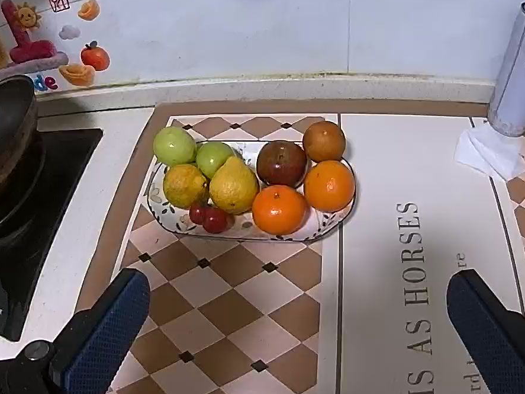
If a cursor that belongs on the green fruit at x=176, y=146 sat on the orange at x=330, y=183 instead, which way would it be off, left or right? right
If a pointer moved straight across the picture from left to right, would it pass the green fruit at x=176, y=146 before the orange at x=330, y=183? yes
